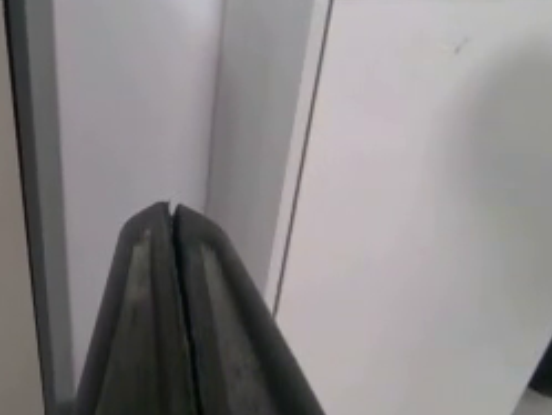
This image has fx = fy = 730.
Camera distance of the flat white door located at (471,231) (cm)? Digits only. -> 55.8
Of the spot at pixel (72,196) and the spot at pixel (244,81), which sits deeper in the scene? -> spot at pixel (72,196)
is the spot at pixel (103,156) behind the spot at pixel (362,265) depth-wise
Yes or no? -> Yes
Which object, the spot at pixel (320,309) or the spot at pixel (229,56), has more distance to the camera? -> spot at pixel (229,56)
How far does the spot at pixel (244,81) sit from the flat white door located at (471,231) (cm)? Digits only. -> 20.4
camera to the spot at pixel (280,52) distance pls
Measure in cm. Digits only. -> 49.7
